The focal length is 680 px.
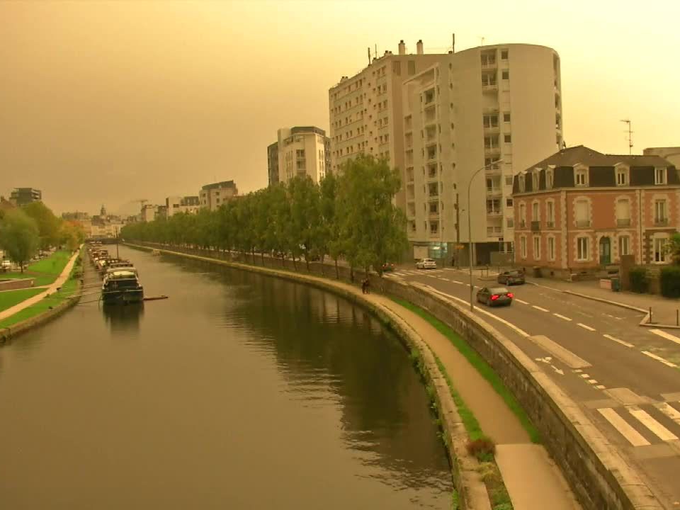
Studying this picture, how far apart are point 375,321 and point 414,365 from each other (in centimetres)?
1537

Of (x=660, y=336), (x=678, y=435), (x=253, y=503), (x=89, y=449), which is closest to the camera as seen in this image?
(x=678, y=435)

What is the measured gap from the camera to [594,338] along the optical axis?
95.4 ft

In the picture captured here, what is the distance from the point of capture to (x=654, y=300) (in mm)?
39770

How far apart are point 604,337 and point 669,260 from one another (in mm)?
28506

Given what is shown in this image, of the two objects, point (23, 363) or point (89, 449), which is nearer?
point (89, 449)

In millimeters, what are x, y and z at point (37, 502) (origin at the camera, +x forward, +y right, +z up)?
(19850, -8569, -7042)

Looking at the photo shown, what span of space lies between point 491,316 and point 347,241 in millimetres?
27407

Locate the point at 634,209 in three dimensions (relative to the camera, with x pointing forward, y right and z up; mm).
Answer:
(53601, 23783, 3694)

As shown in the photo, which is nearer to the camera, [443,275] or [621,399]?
[621,399]

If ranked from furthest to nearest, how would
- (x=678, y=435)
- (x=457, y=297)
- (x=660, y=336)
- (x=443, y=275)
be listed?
(x=443, y=275) > (x=457, y=297) > (x=660, y=336) > (x=678, y=435)

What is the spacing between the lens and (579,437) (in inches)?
565

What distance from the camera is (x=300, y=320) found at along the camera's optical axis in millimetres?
52580

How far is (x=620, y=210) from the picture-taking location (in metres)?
53.8

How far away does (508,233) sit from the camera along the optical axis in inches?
3089

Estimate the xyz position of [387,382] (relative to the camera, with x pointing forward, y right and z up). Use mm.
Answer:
(31207, 2181, -5858)

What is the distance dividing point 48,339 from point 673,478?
4316 cm

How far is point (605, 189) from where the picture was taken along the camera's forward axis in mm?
53494

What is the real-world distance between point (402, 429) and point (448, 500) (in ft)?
19.9

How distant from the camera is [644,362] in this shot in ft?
79.3

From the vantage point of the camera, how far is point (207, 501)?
756 inches

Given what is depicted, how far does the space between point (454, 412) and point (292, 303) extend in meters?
42.9

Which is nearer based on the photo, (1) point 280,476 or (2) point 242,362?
(1) point 280,476
